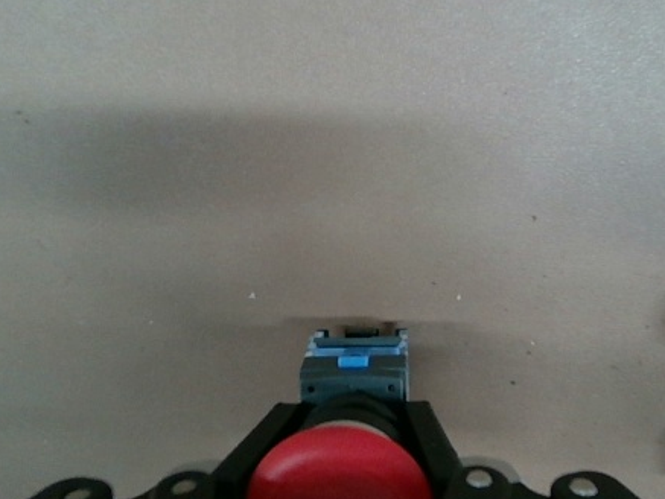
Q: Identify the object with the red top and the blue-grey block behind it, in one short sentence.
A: It looks like an emergency-stop push button.
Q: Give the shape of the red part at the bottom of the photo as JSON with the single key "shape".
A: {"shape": "round"}
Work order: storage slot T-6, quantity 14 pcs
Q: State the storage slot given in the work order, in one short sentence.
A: The storage slot is T-6.
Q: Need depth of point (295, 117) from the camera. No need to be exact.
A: 18 centimeters
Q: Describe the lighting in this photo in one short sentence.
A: The lighting is dim and uneven, with soft shadows on the surface.
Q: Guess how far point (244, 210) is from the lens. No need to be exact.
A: 19 centimeters
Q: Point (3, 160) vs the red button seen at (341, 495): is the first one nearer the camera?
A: no
